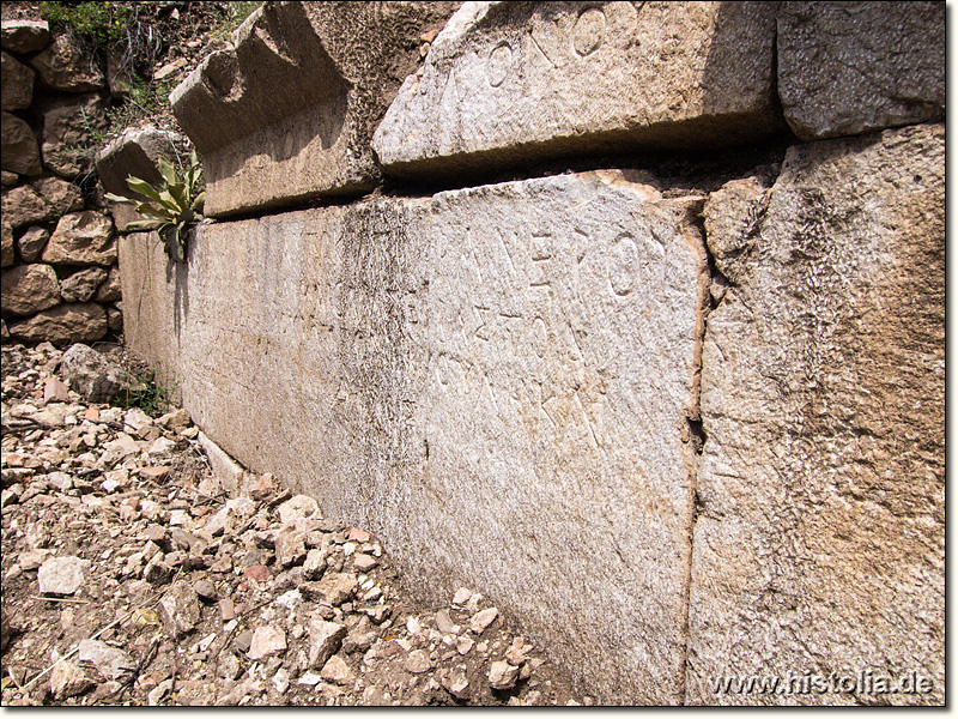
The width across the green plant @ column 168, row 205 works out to 0.37 meters.
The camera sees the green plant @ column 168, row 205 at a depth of 3.41 meters.
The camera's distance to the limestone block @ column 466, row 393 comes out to 1.81 meters.
